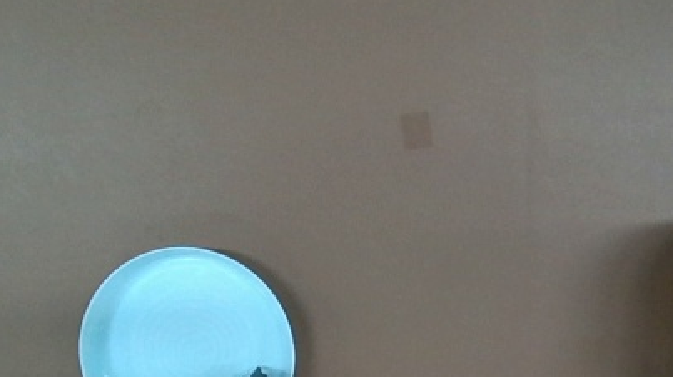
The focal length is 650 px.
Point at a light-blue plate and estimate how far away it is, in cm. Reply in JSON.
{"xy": [181, 324], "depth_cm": 56.4}
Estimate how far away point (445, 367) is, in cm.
56.3
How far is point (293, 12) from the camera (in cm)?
53.1
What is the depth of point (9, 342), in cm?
57.1
